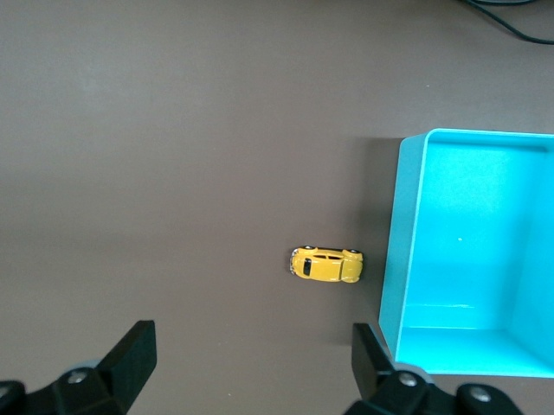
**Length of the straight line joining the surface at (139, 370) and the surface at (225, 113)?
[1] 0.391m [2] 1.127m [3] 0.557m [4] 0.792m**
1

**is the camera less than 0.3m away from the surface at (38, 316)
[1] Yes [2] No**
2

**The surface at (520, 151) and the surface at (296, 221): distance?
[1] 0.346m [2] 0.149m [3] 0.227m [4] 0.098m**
1

